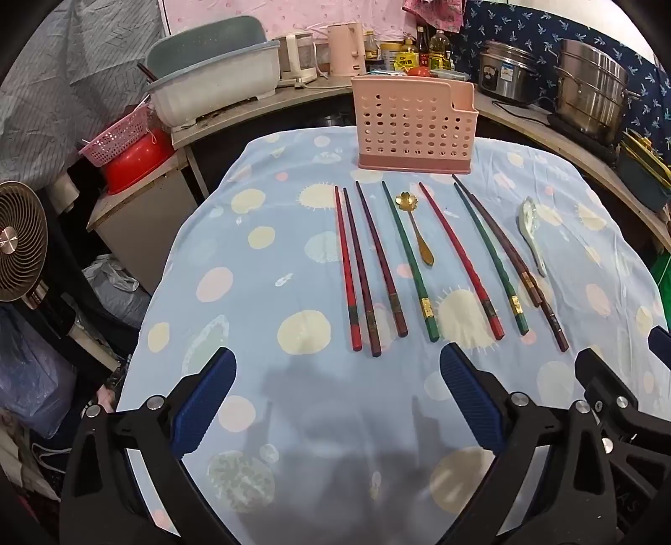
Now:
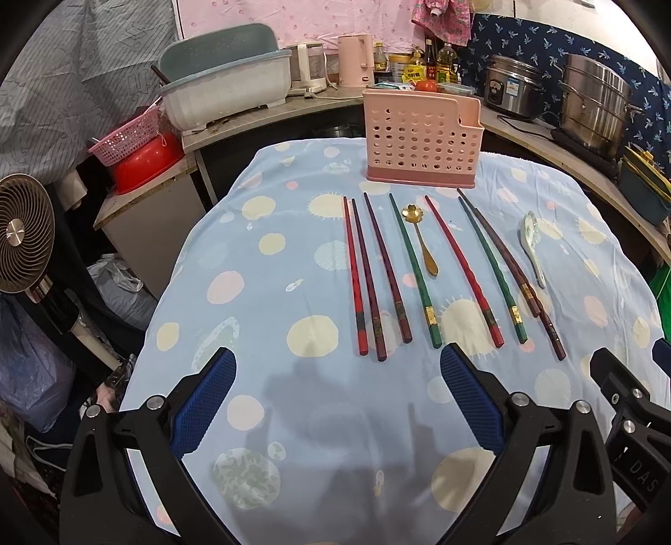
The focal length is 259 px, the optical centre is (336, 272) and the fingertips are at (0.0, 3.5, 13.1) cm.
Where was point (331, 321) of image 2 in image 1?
[323, 315]
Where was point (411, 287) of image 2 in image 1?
[405, 278]
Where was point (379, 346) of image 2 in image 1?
[373, 341]
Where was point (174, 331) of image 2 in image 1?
[164, 331]
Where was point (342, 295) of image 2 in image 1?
[334, 288]
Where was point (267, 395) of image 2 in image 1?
[263, 394]
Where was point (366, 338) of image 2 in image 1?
[360, 332]
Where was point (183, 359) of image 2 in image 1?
[174, 360]
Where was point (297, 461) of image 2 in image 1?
[295, 460]
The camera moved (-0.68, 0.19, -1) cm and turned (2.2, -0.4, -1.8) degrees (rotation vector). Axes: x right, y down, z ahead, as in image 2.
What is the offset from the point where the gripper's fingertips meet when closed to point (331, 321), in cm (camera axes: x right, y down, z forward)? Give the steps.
Same point in image 1: (323, 315)
Lens distortion: small
Without the rotation = (323, 315) rotated by (-2.2, 0.4, 1.8) degrees = (323, 325)
Shift in x = 323 - 331 = -8 px, too small to triangulate
Depth: about 23.2 cm
Right of the camera = (x - centre x) * depth / focal length = (331 - 336) * 23.2 / 259 = -0.4 cm
Down from the camera = (y - centre y) * depth / focal length = (321 - 272) * 23.2 / 259 = 4.4 cm
From the fingertips = (right, down, depth) - fingertips = (-0.4, 4.4, 23.2) - (0.0, 3.5, 13.1) = (-0.4, 0.9, 10.1) cm
Is that point where the fingertips would close? no
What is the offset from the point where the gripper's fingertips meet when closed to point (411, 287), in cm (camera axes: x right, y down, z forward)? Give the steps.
Same point in image 1: (405, 278)
Lens distortion: small
Without the rotation = (405, 278) rotated by (-2.2, 0.4, 1.8) degrees = (407, 290)
Shift in x = 407 - 411 = -4 px, too small to triangulate
Depth: about 25.0 cm
Right of the camera: about 7.5 cm
Down from the camera: about 1.5 cm
From the fingertips = (right, down, depth) - fingertips = (7.5, 1.5, 25.0) - (0.0, 3.5, 13.1) = (7.5, -2.0, 11.9) cm
Is that point where the fingertips would close? no
